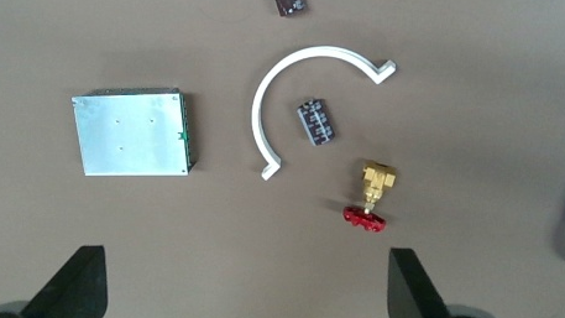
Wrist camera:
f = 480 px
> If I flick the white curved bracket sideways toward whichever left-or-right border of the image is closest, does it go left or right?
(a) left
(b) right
(b)
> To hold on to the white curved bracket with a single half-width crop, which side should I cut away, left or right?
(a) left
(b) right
(a)
